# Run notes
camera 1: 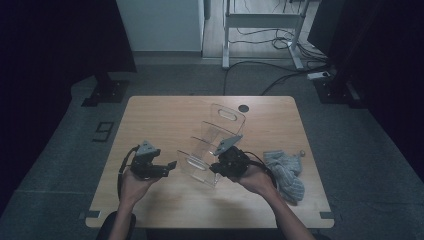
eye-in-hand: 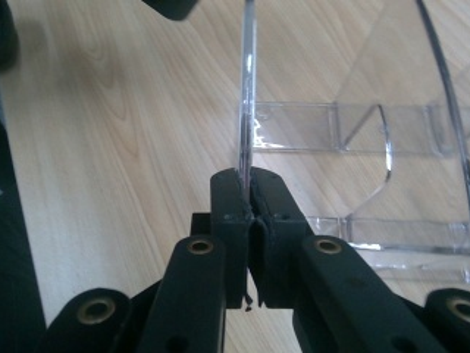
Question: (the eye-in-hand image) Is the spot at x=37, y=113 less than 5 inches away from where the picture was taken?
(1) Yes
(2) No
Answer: 2

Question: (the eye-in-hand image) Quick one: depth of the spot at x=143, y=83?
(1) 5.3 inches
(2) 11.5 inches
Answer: 2

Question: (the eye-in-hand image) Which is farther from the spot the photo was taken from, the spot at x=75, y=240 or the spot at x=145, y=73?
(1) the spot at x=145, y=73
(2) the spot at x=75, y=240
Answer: 1

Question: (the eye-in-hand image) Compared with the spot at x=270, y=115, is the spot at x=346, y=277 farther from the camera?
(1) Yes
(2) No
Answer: 2

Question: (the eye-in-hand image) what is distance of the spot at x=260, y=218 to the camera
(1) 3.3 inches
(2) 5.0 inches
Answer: 1

